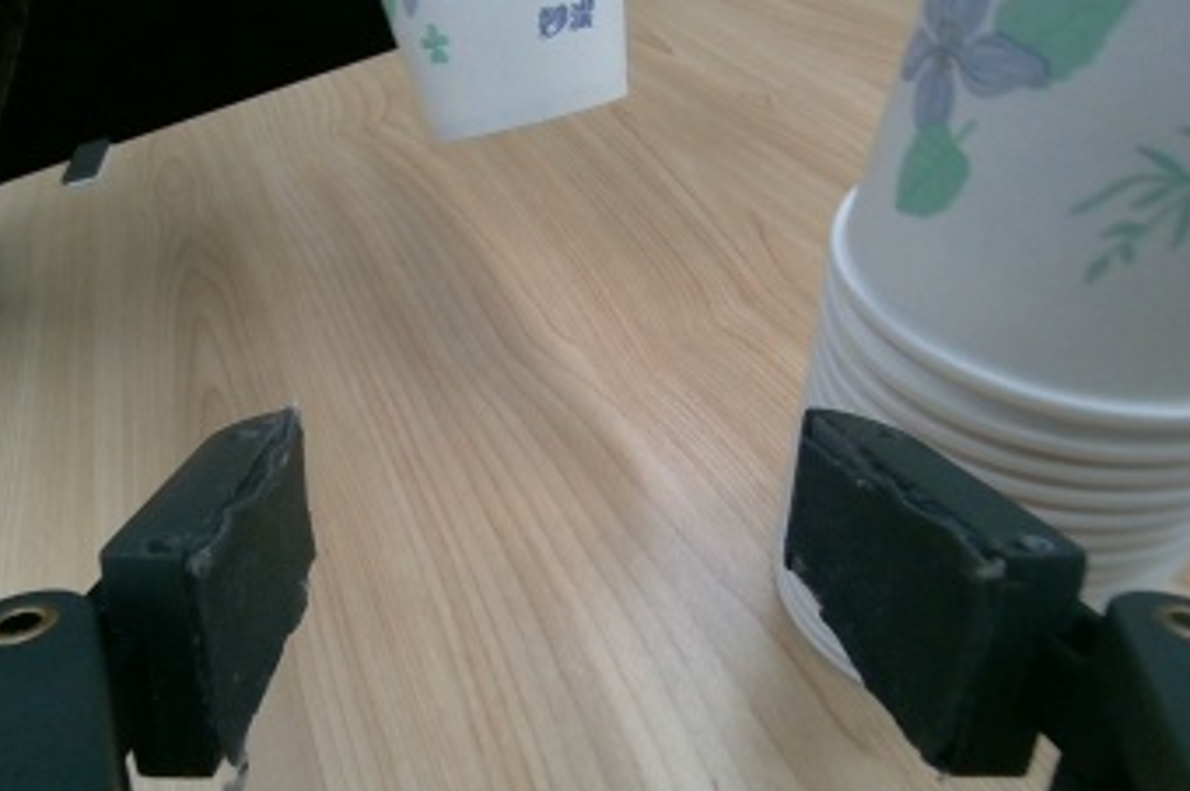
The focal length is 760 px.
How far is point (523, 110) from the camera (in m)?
0.189
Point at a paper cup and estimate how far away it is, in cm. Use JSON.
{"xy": [512, 61], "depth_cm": 18.2}
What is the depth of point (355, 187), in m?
0.373
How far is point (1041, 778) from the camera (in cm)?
15.7
